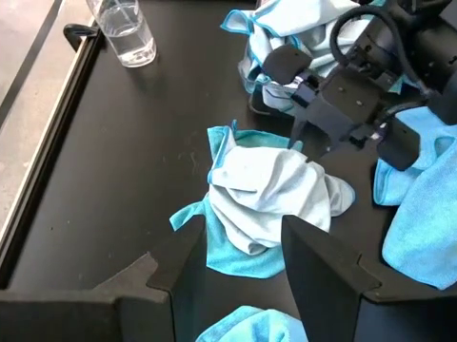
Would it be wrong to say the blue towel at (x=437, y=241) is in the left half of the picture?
yes
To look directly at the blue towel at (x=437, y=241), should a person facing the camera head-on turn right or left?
left
